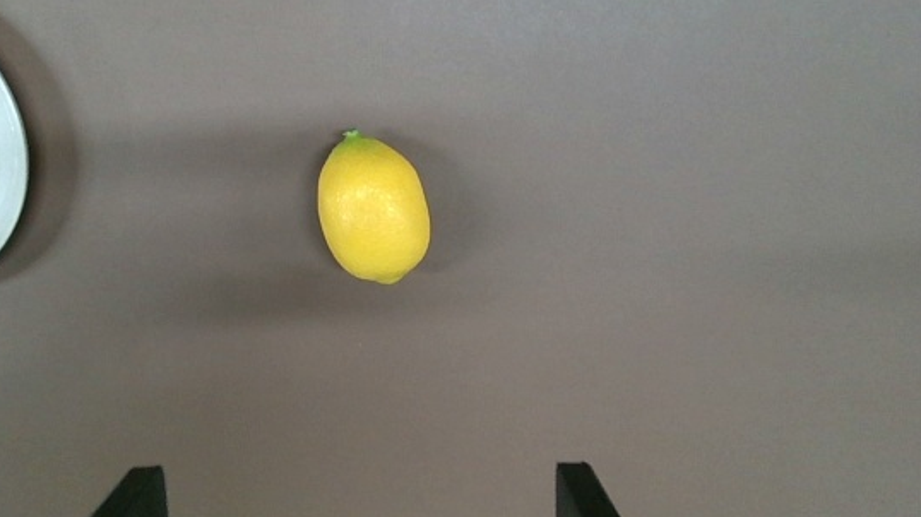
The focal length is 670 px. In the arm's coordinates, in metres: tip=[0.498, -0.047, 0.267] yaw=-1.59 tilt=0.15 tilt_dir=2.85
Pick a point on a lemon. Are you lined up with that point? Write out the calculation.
Lemon: pixel (374, 211)
Where the gripper would land: (398, 239)
Gap right in the picture ≈ -0.012 m
Gap up in the picture ≈ 0.016 m
Picture right, in the arm's axes = (cos(yaw), sin(yaw)) = (cos(-1.59), sin(-1.59)) = (-0.019, -1.000)
Picture up, in the arm's axes = (-sin(yaw), cos(yaw)) = (1.000, -0.019)
Move = gap right * picture right + gap up * picture up = -0.012 * (-0.019, -1.000) + 0.016 * (1.000, -0.019) = (0.016, 0.012) m
Goal = tip + move = (0.498, -0.047) + (0.016, 0.012) = (0.514, -0.035) m
Length of the move = sqrt(0.016^2 + 0.012^2) = 0.02000 m
Lined up (within 0.02 m)? 0.02000 >= 0.02, so no
